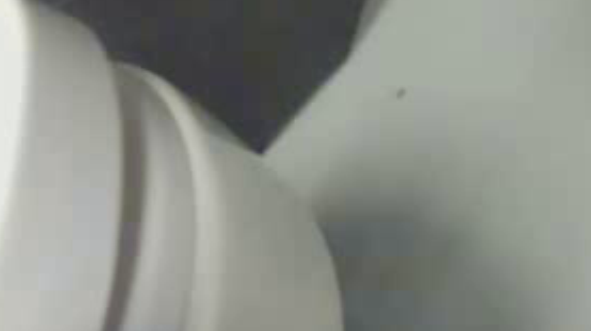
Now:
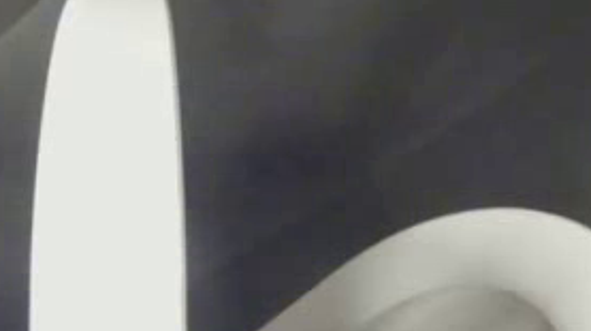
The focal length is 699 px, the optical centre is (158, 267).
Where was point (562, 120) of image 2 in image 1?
out of view
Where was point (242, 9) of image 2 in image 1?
out of view
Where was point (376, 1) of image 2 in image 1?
out of view
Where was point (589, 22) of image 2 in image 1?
out of view
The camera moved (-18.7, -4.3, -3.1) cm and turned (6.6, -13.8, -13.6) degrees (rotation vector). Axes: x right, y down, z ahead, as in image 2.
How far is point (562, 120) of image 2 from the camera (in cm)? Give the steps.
In image 1: out of view, so can't triangulate
Depth by eye ≈ 72.3 cm
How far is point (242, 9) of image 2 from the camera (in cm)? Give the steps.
In image 1: out of view, so can't triangulate
Depth by eye ≈ 64.8 cm
